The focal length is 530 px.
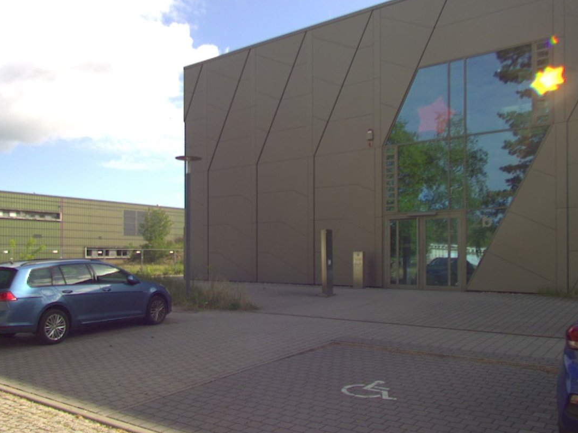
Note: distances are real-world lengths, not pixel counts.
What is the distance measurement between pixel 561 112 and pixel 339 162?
23.0 feet

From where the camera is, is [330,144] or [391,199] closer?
[391,199]

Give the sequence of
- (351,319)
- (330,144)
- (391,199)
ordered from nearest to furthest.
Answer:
(351,319) → (391,199) → (330,144)

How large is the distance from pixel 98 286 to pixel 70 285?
1.86 ft

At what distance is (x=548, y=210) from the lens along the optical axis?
16.8 metres

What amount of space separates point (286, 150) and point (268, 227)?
10.3 ft

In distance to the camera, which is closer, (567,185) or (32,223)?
(567,185)

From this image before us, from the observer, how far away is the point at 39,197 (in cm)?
7515

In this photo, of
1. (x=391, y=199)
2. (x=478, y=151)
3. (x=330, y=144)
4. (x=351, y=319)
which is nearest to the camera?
(x=351, y=319)

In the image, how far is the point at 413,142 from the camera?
19137 millimetres

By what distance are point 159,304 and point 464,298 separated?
28.8 ft

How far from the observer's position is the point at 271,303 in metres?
15.4

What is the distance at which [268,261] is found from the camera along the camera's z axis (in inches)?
869

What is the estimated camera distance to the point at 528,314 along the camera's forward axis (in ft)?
40.3

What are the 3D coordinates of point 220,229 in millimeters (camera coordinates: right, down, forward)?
(-3027, 557, 23497)

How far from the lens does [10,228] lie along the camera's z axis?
7098cm

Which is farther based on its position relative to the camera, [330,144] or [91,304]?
[330,144]

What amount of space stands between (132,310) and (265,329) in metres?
2.74

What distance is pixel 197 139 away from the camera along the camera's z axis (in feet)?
80.9

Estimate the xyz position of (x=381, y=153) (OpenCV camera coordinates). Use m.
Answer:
(3.20, -2.16, 19.76)

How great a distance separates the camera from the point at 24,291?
8521 mm

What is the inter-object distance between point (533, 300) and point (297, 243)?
28.7 feet

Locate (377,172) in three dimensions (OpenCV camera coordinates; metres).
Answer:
(3.08, -1.49, 19.75)
